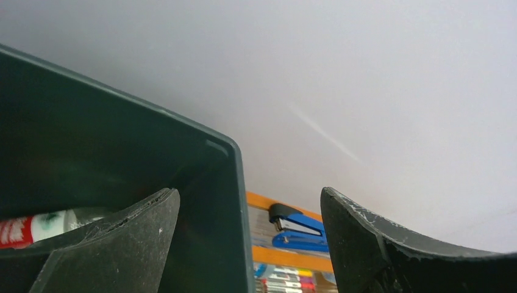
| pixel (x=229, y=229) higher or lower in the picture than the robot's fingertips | lower |
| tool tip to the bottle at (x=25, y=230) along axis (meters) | 0.077 |
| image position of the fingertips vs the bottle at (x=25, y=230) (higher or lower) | higher |
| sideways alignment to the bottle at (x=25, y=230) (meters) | left: 0.324 |
